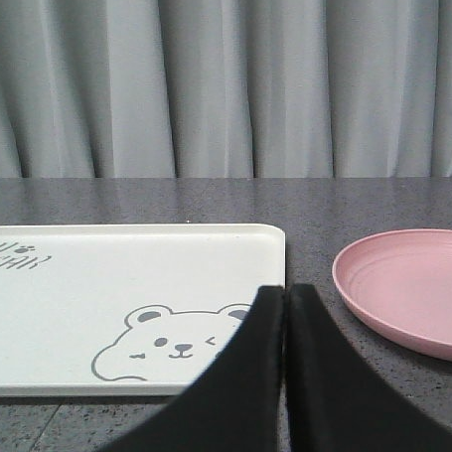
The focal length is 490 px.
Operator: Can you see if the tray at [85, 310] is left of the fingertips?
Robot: Yes
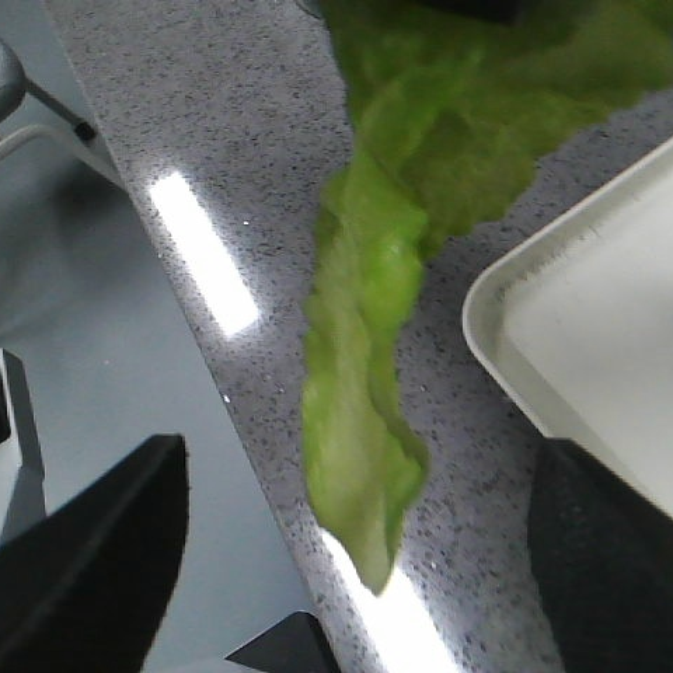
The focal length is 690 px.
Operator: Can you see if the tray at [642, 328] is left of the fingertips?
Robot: No
